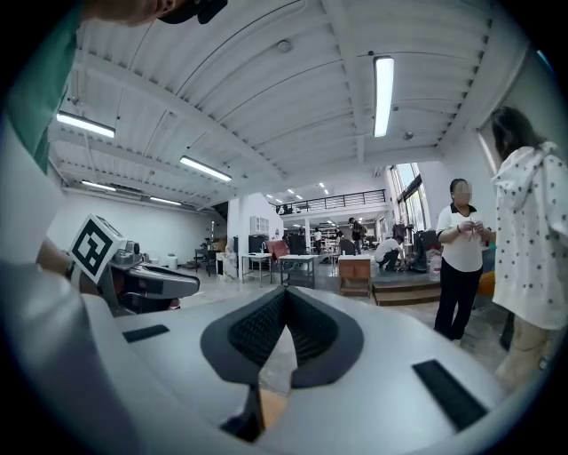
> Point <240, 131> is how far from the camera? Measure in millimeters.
1989 mm
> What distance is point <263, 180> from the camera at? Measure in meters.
4.043 m
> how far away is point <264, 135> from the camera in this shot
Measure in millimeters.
2164 mm
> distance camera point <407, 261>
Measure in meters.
2.721 m
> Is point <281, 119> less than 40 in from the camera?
no
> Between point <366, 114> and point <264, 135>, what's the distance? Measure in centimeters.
175.7 cm
